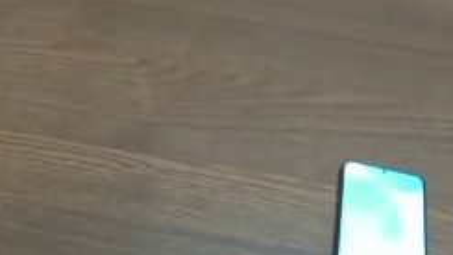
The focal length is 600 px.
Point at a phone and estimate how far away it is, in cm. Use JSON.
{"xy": [379, 248], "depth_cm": 49.8}
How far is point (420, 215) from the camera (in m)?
0.520
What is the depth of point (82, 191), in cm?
51.5
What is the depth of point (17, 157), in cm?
52.9
